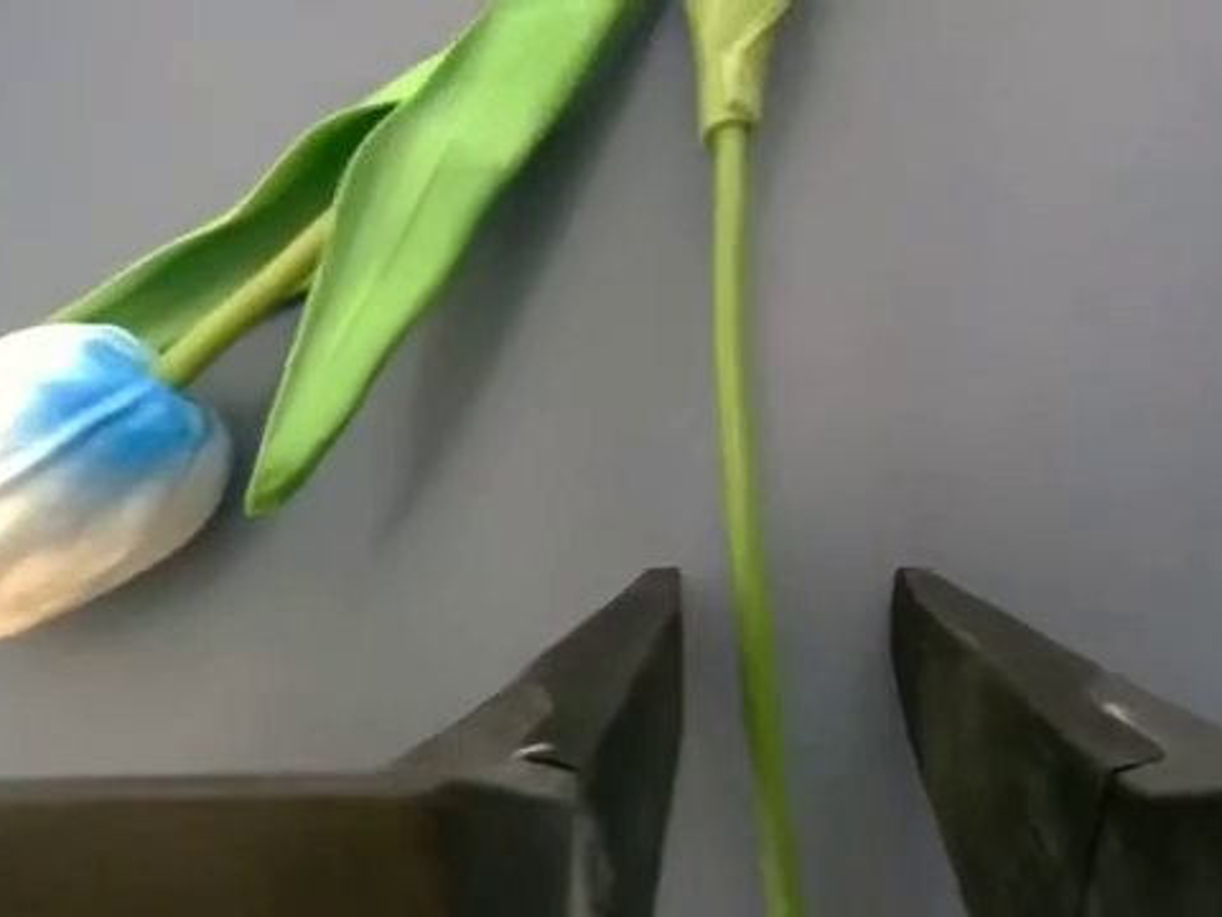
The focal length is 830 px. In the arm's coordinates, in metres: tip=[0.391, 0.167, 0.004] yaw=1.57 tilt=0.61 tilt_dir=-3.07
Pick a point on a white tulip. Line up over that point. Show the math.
White tulip: at (42, 485)
Where the gripper would land: (785, 613)
Gap right in the image ≈ -0.086 m
Gap up in the image ≈ 0.013 m
Image right, in the arm's axes = (cos(yaw), sin(yaw)) = (cos(1.57), sin(1.57)) = (0.001, 1.000)
Image up, in the arm's axes = (-sin(yaw), cos(yaw)) = (-1.000, 0.001)
Move = gap right × image right + gap up × image up = -0.086 × (0.001, 1.000) + 0.013 × (-1.000, 0.001) = (-0.013, -0.086) m
Goal = tip + move = (0.391, 0.167) + (-0.013, -0.086) = (0.378, 0.081) m
Length of the move = √((-0.013)² + (-0.086)²) = 0.087 m
Lined up already (within 0.02 m)? 0.087 ≥ 0.02, so no
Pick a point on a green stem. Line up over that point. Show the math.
Green stem: at (737, 485)
Where the gripper would land: (785, 613)
Gap right in the image ≈ -0.007 m
Gap up in the image ≈ 0.018 m
Image right, in the arm's axes = (cos(yaw), sin(yaw)) = (cos(1.57), sin(1.57)) = (0.001, 1.000)
Image up, in the arm's axes = (-sin(yaw), cos(yaw)) = (-1.000, 0.001)
Move = gap right × image right + gap up × image up = -0.007 × (0.001, 1.000) + 0.018 × (-1.000, 0.001) = (-0.018, -0.007) m
Goal = tip + move = (0.391, 0.167) + (-0.018, -0.007) = (0.373, 0.160) m
Length of the move = √((-0.018)² + (-0.007)²) = 0.019 m
Lined up already (within 0.02 m)? 0.019 < 0.02, so yes
